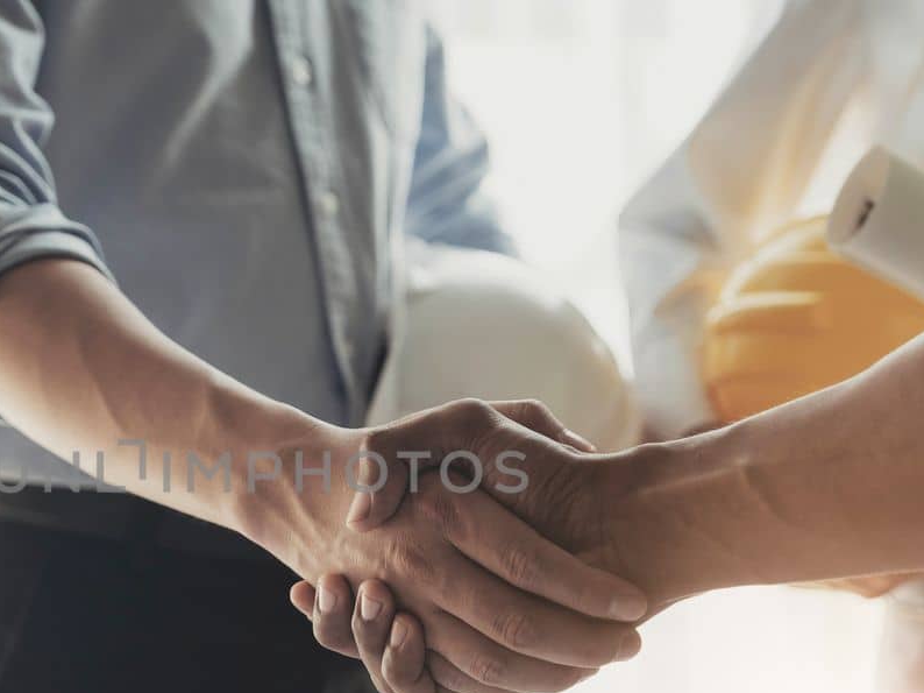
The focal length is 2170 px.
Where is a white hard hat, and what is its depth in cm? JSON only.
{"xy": [498, 347], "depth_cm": 162.4}
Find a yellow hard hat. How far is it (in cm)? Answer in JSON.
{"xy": [814, 313], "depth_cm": 157.6}
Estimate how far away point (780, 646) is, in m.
2.277
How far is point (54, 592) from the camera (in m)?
1.572
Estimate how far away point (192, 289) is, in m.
1.585
